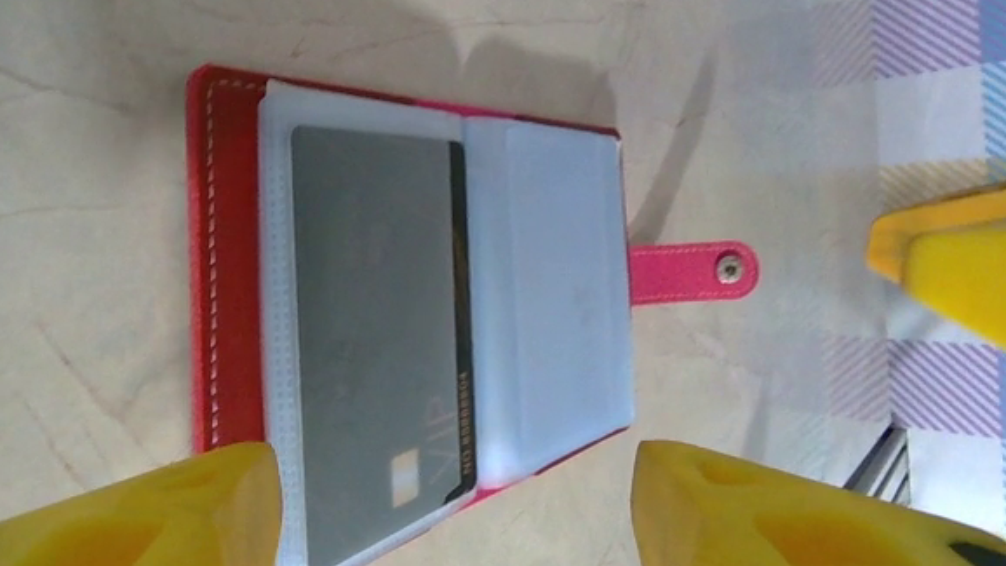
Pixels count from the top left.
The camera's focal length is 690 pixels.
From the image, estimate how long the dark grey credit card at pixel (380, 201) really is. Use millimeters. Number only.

84

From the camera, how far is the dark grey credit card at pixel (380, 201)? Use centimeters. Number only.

14.5

